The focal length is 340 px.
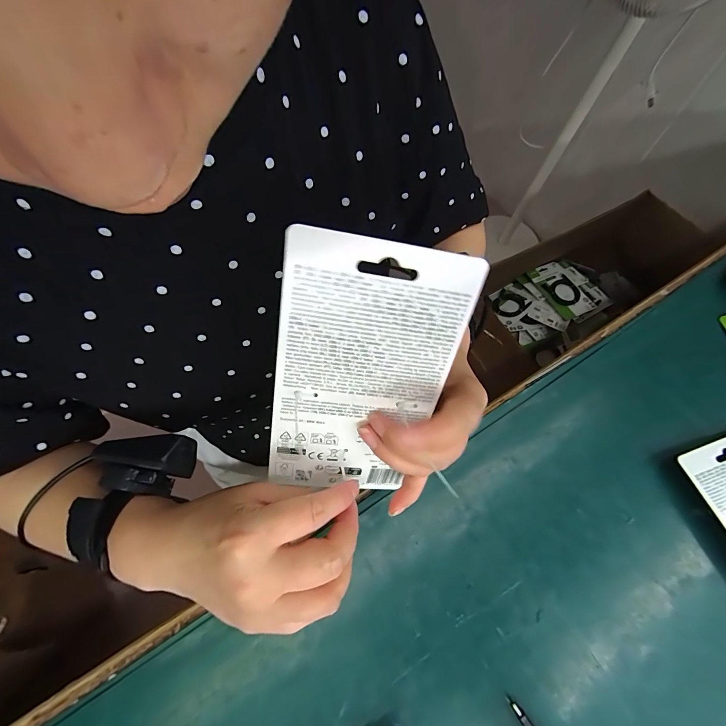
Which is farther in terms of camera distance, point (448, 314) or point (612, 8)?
point (612, 8)

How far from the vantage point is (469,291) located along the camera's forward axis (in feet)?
0.576

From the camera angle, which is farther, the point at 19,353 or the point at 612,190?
the point at 612,190

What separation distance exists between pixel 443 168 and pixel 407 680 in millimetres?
403

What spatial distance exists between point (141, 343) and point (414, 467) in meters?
0.195

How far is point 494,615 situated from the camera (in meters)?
0.276

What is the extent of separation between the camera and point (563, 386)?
14.19 inches

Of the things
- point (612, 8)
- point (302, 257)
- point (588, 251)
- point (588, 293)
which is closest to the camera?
point (302, 257)

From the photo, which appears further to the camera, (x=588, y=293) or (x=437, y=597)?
(x=588, y=293)

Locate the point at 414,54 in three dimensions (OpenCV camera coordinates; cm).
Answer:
(3.1, -18.8, 21.0)

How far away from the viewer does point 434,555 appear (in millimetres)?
294

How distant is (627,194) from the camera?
910 millimetres

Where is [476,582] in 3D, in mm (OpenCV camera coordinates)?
(94, 182, 285)

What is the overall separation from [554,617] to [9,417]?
1.427 ft

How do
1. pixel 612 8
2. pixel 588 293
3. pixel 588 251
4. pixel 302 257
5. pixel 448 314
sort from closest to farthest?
pixel 302 257
pixel 448 314
pixel 612 8
pixel 588 293
pixel 588 251

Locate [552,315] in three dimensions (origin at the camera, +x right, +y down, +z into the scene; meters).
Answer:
(0.492, -0.123, 0.889)

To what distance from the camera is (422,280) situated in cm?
17.2

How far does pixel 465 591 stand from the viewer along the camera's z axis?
0.282 m

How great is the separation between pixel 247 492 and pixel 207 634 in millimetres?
148

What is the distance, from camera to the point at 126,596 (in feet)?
2.952

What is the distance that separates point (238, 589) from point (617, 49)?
1096 millimetres

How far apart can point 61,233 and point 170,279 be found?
0.052 m

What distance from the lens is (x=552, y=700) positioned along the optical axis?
0.833 ft
